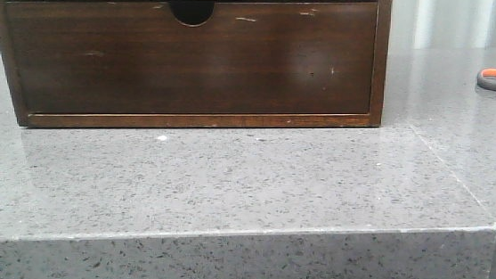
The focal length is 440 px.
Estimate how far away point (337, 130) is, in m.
0.418
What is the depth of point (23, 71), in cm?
40.1
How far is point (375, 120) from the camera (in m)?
0.414
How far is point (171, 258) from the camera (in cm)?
26.1
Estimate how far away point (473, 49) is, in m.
0.878
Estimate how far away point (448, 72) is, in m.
0.953
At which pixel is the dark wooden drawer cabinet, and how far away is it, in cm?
(117, 43), 39.2 cm
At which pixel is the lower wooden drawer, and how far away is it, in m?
(71, 58), 0.397 m
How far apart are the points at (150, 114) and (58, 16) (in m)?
0.113
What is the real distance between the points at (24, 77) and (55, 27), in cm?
5.8
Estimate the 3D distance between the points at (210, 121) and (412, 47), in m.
0.590
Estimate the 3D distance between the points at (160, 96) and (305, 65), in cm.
13.8
